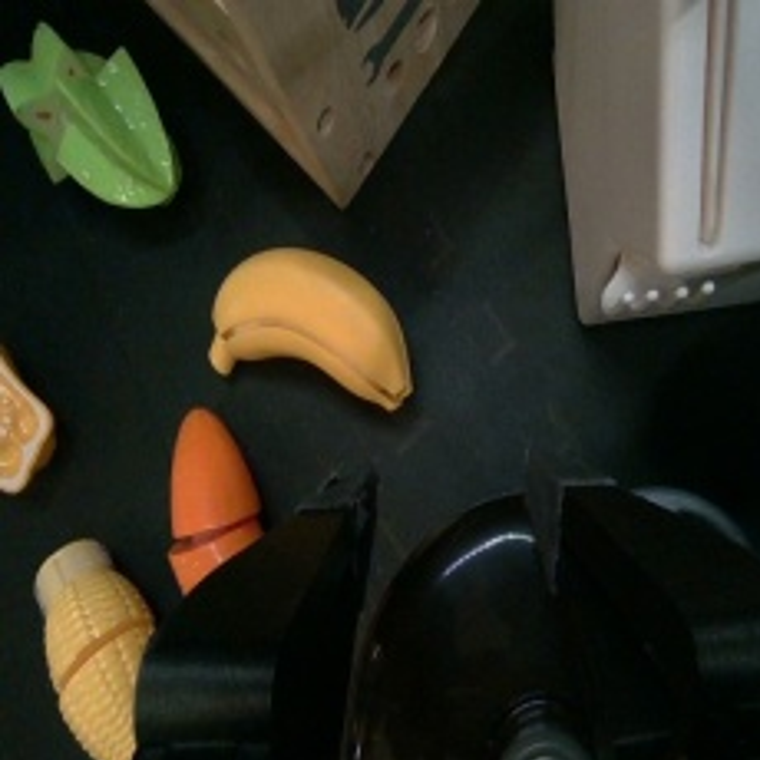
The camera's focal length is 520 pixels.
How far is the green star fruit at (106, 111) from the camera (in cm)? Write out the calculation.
Real span ~ 5.6 cm
Edge pixels: (34, 148), (146, 92)
Span in pixels = sqrt((146 - 34)**2 + (148 - 92)**2) = 125 px
Distance from the camera = focal length * real span / span in pixels = 520 * 5.6 / 125 = 23.3 cm
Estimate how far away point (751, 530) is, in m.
0.184
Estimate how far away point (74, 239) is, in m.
0.255
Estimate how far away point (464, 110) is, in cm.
22.4
